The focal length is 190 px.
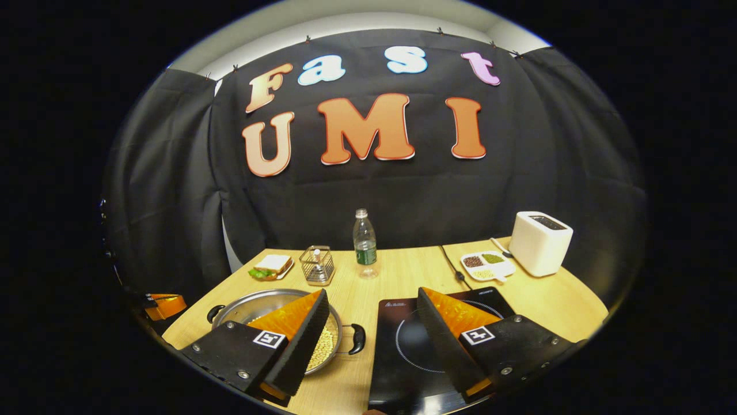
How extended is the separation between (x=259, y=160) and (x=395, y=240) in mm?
687

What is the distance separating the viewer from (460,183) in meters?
0.626

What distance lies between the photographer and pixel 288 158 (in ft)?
2.155

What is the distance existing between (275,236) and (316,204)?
0.911ft

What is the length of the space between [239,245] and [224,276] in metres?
0.223

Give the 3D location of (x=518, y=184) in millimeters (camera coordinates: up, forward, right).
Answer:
(134, 595, 644)

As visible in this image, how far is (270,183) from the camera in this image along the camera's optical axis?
0.691 m

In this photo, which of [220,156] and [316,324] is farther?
[220,156]

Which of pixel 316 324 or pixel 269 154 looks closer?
pixel 316 324

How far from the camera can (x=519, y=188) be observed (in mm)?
598

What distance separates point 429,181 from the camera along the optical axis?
2.091ft

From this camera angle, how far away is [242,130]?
62.3 centimetres

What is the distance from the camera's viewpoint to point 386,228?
0.699m

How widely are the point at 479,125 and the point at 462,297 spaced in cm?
68.0

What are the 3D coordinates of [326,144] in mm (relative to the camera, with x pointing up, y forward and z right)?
(286, 634, -161)

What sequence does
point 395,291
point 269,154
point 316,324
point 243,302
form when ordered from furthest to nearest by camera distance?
point 269,154, point 395,291, point 243,302, point 316,324

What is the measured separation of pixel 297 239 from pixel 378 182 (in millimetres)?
433

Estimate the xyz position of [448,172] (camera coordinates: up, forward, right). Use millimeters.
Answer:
(164, 621, 293)

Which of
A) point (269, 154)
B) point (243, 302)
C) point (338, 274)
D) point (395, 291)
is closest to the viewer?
point (243, 302)

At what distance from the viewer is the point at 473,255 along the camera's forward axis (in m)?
0.501

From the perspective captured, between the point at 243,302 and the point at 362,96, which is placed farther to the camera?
the point at 362,96

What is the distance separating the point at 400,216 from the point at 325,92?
0.642 metres

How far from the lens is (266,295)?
0.335 metres
